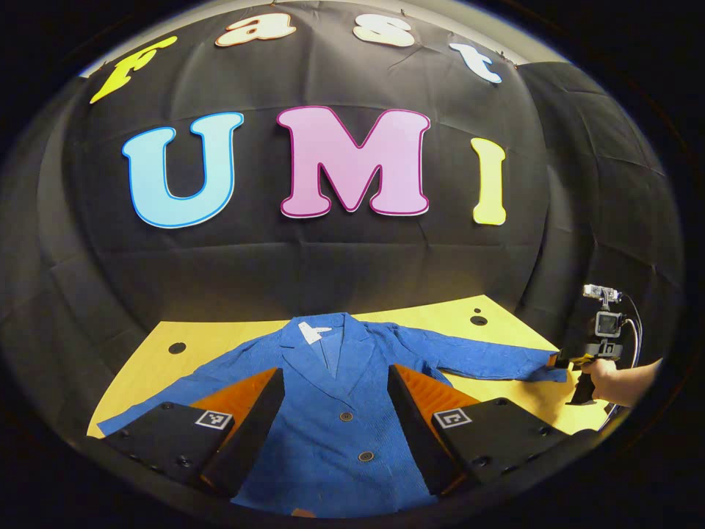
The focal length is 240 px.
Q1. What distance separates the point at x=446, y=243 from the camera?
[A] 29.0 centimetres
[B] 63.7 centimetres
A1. B

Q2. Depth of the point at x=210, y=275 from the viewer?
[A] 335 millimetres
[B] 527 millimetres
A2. B

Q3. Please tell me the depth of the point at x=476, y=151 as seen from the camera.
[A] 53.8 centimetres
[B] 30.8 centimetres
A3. A

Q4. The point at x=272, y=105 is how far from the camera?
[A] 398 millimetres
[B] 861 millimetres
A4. A

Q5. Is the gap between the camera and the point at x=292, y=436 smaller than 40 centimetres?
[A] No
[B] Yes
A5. B

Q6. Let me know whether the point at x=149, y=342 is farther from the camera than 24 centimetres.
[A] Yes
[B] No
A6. A

